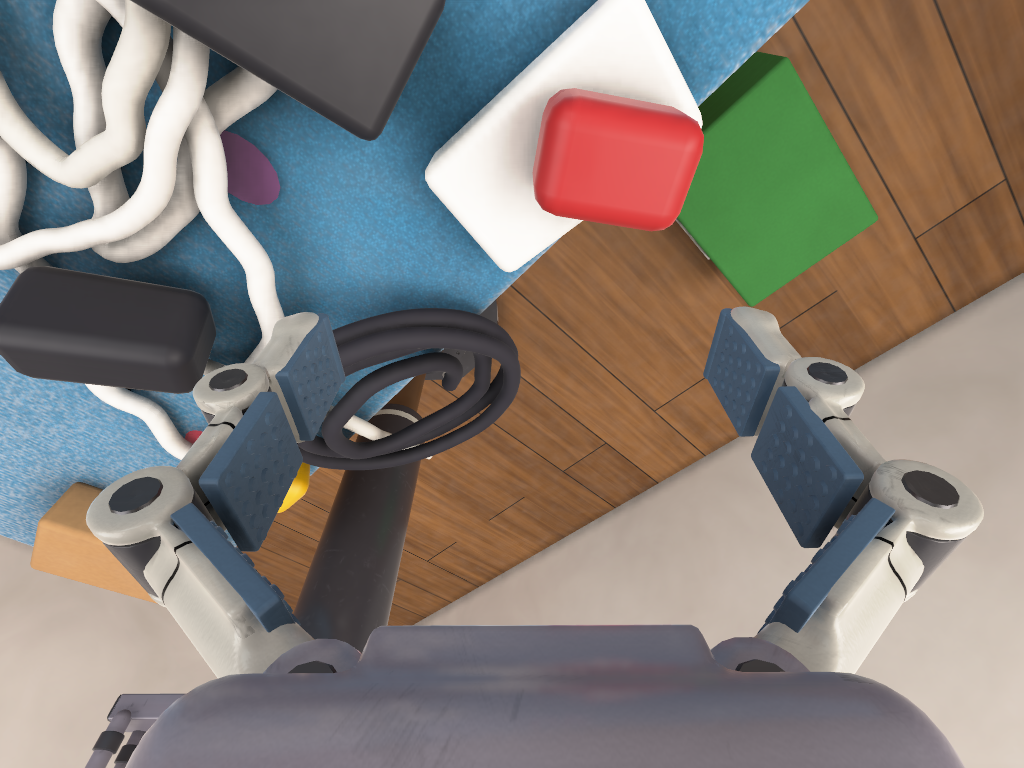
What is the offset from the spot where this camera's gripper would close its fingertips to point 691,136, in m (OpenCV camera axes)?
(0.071, -0.091, 0.062)

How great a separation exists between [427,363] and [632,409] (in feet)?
3.795

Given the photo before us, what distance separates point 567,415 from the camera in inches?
56.45

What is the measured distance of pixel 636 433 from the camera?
1478mm

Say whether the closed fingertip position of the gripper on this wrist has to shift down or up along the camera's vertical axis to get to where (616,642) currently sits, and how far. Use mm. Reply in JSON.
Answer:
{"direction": "down", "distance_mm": 40}

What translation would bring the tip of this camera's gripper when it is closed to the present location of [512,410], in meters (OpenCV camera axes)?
(-0.002, 0.089, 1.283)

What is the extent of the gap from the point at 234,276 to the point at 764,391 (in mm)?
337

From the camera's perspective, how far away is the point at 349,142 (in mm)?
279

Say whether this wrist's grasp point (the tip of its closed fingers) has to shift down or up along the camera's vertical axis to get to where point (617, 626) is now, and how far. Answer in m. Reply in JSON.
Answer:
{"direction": "down", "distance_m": 0.039}

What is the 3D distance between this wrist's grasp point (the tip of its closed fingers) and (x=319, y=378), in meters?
0.056

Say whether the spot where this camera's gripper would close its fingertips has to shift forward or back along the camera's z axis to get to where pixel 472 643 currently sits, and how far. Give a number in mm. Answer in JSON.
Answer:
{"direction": "back", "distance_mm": 86}

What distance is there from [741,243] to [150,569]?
1017 mm

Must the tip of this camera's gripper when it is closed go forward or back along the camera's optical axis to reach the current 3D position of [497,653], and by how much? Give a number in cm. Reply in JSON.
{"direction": "back", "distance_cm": 8.7}

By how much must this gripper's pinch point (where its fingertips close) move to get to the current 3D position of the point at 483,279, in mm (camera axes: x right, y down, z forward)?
(-23, -59, 192)

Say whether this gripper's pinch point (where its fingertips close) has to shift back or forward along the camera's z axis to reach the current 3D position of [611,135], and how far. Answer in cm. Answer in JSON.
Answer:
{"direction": "forward", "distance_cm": 6.0}

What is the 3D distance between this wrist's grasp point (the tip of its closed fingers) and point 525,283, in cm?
106.0

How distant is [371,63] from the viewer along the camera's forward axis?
214 millimetres

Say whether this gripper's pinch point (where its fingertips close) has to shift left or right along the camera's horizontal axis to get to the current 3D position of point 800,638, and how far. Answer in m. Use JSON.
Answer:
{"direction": "right", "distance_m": 0.038}

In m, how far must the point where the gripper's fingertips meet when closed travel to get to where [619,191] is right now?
0.112

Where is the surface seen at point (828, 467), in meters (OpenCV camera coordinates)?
(0.057, 0.015, 0.088)
